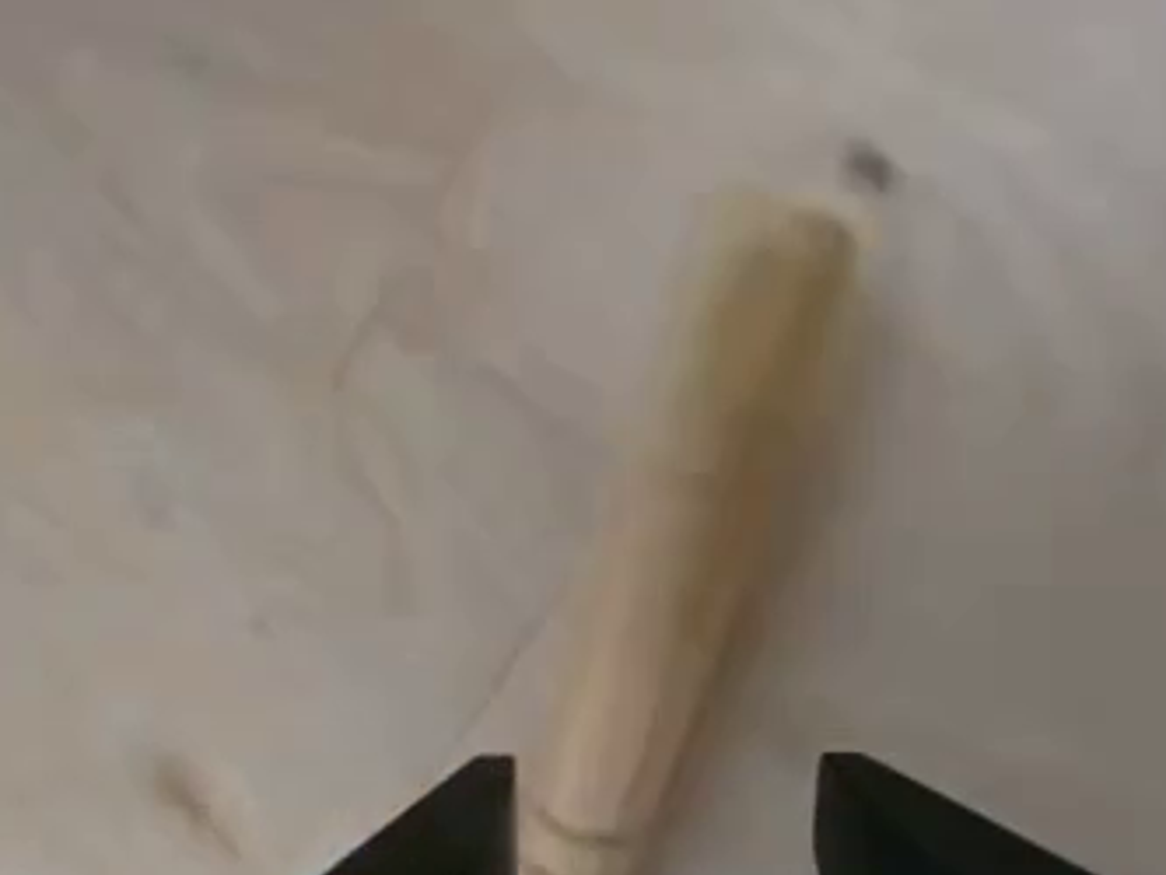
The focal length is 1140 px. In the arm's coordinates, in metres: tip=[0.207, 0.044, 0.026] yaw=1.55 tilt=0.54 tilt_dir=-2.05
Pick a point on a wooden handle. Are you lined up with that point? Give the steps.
Wooden handle: at (674, 600)
Spot straight below the gripper: (753, 735)
Gap right in the picture ≈ -0.008 m
Gap up in the picture ≈ 0.016 m
Picture right, in the arm's axes = (cos(yaw), sin(yaw)) = (cos(1.55), sin(1.55)) = (0.021, 1.000)
Picture up, in the arm's axes = (-sin(yaw), cos(yaw)) = (-1.000, 0.021)
Move = gap right × picture right + gap up × picture up = -0.008 × (0.021, 1.000) + 0.016 × (-1.000, 0.021) = (-0.016, -0.008) m
New position = tip + move = (0.207, 0.044) + (-0.016, -0.008) = (0.191, 0.036) m
Distance to move = √((-0.016)² + (-0.008)²) = 0.018 m
Lined up (within 0.02 m)? 0.018 < 0.02, so yes
